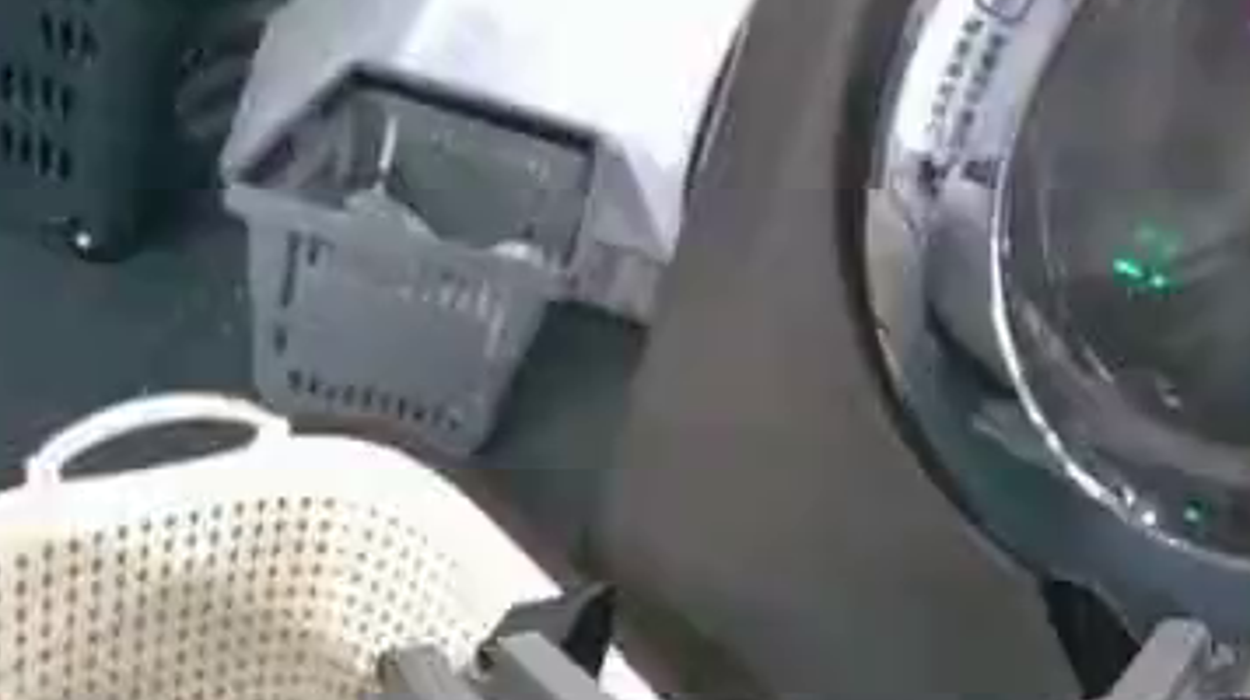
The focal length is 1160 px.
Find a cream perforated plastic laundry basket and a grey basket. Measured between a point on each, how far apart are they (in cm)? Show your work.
Cream perforated plastic laundry basket: at (148, 617), depth ≈ 64.0 cm
Grey basket: at (484, 169), depth ≈ 125.9 cm
Gap in the image plane ≈ 33.6 cm
Depth gap = 125.9 - 64.0 = 61.9 cm
Straight-line distance = √(gap in the image plane² + depth gap²) = √(33.6² + 61.9²) = 70.4 cm
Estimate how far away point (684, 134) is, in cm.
131.1
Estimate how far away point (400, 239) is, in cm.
88.9
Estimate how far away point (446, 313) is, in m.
0.935
